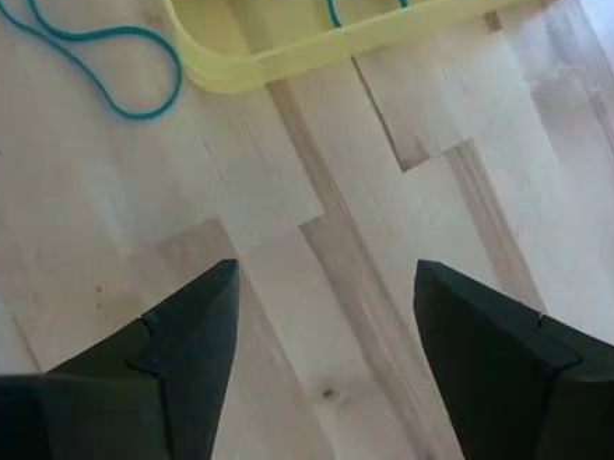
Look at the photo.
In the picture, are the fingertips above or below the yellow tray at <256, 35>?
below
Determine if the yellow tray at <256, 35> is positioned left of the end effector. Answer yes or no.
yes
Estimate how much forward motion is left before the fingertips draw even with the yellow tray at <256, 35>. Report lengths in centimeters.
12.1
